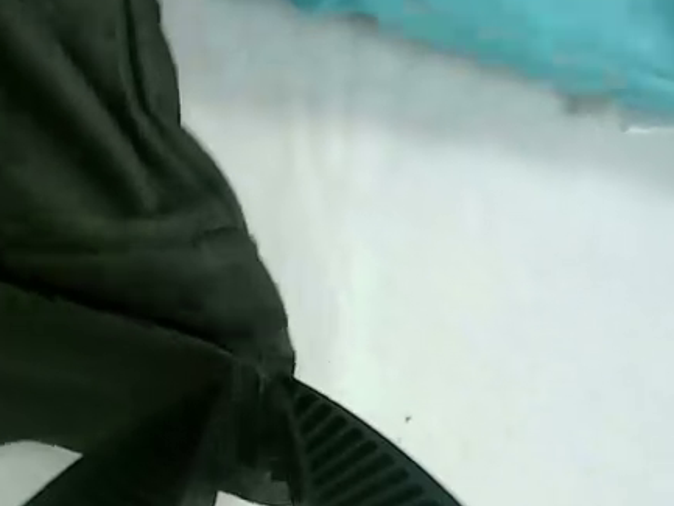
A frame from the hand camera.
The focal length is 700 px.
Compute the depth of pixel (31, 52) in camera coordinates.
about 116 millimeters

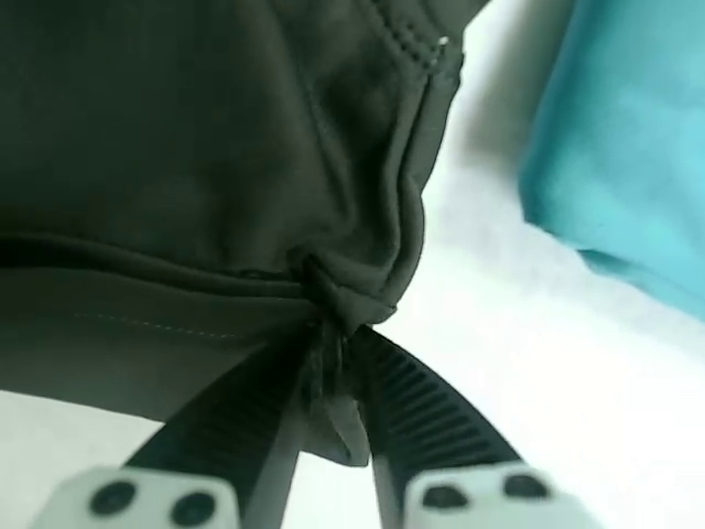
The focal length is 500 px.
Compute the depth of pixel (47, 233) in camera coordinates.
about 116 millimeters

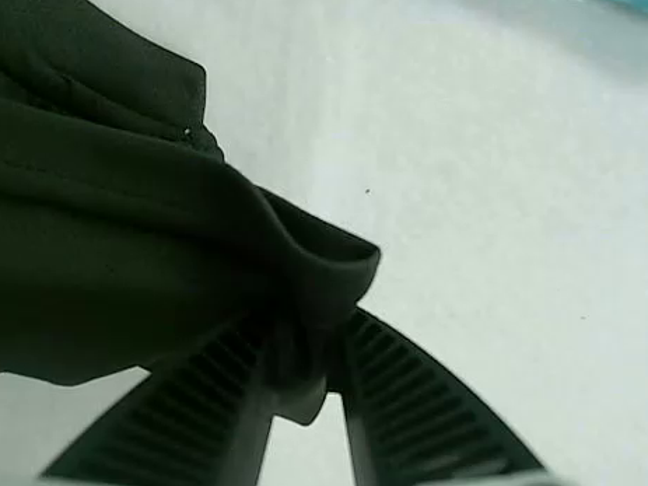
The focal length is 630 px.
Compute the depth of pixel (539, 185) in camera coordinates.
about 192 millimeters

